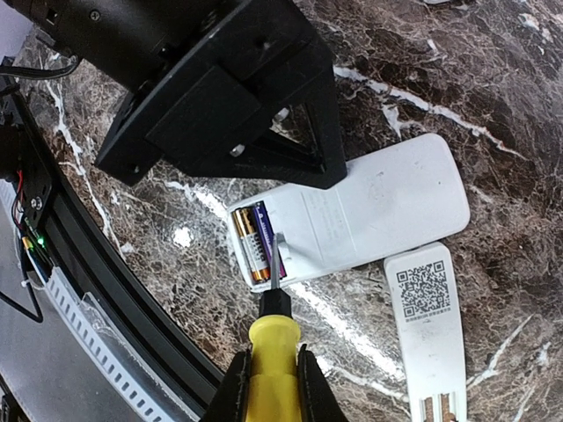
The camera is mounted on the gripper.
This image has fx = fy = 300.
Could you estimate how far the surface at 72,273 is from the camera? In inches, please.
Looks like 9.6 in.
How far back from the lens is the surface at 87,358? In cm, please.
24.5 cm, roughly.
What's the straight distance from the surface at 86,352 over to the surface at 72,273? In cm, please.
Around 8.3 cm, point to point.
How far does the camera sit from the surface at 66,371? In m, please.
It's roughly 0.262 m from the lens.
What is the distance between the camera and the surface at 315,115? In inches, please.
Depth: 4.2 in.
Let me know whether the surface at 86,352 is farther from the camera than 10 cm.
Yes.
